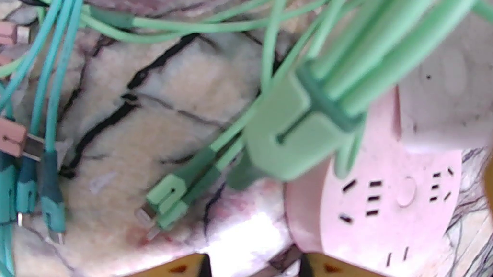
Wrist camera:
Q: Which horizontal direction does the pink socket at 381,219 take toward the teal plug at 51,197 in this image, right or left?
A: left
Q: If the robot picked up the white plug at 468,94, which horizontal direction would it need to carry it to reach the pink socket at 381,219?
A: left
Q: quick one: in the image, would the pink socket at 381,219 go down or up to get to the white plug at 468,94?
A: up
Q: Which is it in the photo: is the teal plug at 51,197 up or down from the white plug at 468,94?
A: down
